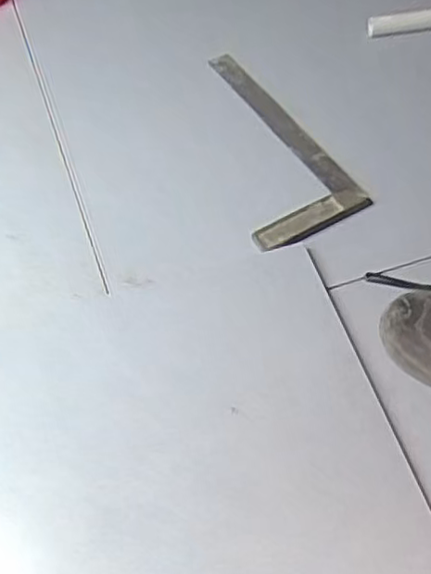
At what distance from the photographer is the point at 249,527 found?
0.472 m

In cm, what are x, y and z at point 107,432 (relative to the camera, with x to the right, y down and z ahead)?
(-9.7, 13.3, 53.7)

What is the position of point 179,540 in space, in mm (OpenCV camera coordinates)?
(-31, 208, 469)

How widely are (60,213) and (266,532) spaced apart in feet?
1.475

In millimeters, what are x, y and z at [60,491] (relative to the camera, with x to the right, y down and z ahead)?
(-132, 175, 499)

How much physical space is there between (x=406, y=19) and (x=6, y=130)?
20.41 inches

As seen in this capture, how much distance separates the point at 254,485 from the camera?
0.498 metres

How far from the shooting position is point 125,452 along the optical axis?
524 mm

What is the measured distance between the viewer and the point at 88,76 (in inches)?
35.84

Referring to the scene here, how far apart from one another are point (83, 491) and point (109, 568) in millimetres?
72

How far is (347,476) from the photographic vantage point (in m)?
0.496

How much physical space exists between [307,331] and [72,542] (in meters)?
0.291

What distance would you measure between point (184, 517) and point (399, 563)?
17.9 centimetres

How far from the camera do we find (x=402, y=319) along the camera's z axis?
21.63 inches

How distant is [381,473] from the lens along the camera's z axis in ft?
1.622

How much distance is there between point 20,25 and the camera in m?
0.962

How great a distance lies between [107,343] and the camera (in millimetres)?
603
